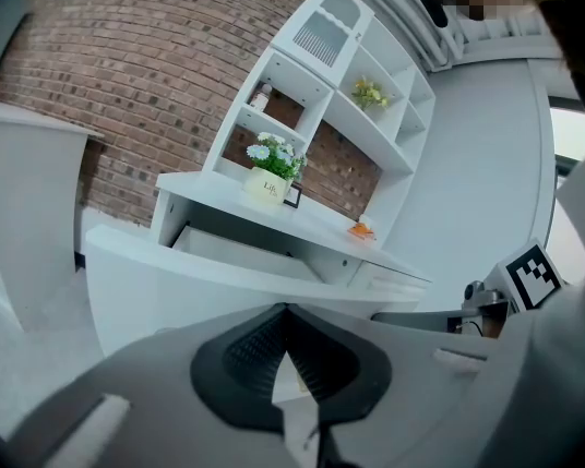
**Guess how far the spot at column 222, row 79 is from the lens.
A: 565 mm
B: 311 mm
C: 1026 mm
D: 1864 mm**
A

**Is the spot at column 165, row 168 less than 300 mm from the camera?
A: No
B: Yes**
A

**Estimate the distance from the camera to the spot at column 233, row 205.
A: 196 mm
B: 314 mm
C: 504 mm**
A

**Let me know whether the spot at column 343, row 169 is farther from the camera than 700 mm.
A: No
B: Yes**
B

**What's the camera's distance to the spot at column 285, row 72?
A: 475 mm
B: 2769 mm
C: 854 mm
D: 1538 mm**
A

**what depth is the spot at column 221, row 122 at
A: 2892 mm
B: 1376 mm
C: 6078 mm
D: 655 mm**
D

**Next, the distance between the spot at column 285, row 72 and the spot at column 221, row 122.
A: 377 mm
B: 197 mm**
A

